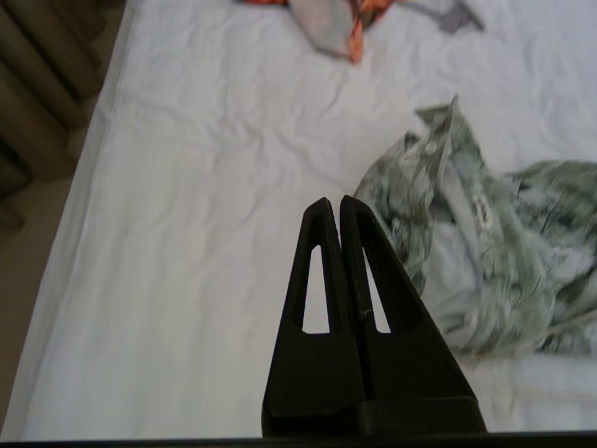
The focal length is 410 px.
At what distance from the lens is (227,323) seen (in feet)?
1.630

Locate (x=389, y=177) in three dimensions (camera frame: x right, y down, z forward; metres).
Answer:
(0.106, -0.055, 0.469)

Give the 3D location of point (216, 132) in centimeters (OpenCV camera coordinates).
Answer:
(-12.9, -14.2, 62.5)

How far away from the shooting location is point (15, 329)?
119.7 centimetres

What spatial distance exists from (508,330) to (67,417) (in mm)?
509

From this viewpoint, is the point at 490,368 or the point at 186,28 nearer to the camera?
the point at 490,368

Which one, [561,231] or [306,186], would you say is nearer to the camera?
[561,231]

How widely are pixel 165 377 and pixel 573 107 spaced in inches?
26.99

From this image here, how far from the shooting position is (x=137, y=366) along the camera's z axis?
0.479m

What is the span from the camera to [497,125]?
0.595 meters

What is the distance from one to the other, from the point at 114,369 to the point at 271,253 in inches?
9.32

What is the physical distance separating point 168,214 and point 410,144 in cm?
34.0

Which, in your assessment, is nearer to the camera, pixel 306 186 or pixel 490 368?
pixel 490 368

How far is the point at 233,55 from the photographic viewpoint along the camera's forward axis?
0.694 m

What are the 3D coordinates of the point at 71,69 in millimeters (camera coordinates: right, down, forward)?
(-765, -520, 1345)

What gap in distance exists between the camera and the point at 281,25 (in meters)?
0.719

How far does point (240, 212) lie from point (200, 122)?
0.581ft

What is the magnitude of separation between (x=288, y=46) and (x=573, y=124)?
1.527 feet

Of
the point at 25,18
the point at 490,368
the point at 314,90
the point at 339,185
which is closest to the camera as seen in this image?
the point at 490,368

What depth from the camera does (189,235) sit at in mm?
550

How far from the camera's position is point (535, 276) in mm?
439

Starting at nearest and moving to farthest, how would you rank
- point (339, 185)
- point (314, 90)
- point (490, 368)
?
point (490, 368), point (339, 185), point (314, 90)

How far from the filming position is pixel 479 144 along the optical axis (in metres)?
0.584
